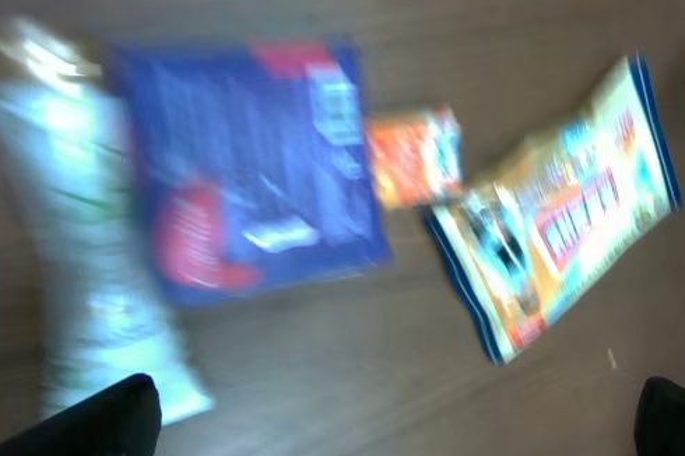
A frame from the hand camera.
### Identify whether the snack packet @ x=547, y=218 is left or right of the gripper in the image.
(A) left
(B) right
B

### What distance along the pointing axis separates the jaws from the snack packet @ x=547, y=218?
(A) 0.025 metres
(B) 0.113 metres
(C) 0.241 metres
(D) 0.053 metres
C

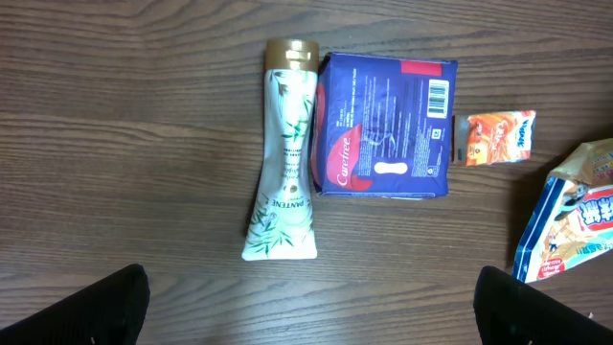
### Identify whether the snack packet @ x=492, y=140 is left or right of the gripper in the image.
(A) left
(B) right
B

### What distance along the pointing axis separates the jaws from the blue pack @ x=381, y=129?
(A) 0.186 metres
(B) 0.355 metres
A

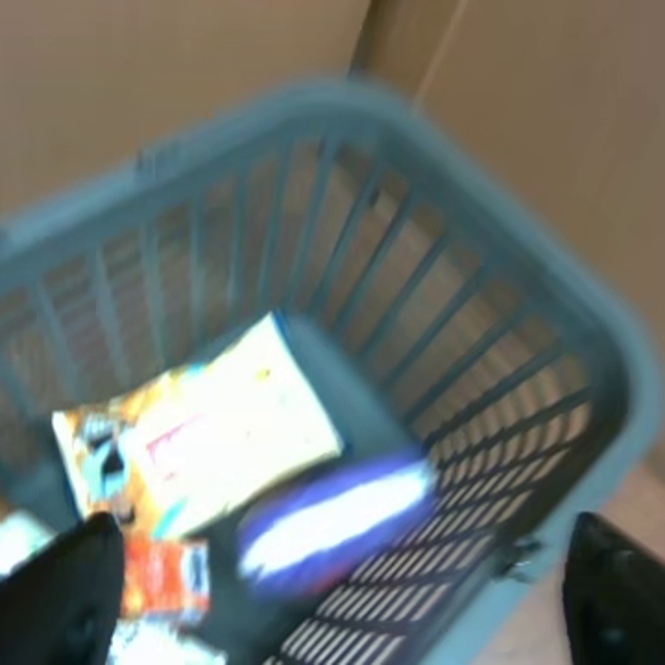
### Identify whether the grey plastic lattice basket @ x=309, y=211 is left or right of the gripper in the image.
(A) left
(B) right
A

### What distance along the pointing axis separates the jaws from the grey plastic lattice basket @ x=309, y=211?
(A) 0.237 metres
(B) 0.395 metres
B

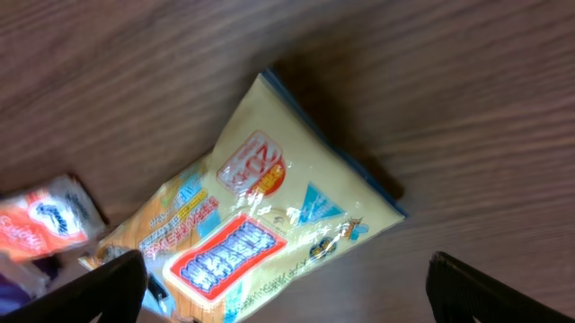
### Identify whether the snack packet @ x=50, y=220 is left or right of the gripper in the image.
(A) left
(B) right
A

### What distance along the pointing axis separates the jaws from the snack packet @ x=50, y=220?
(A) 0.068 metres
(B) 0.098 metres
B

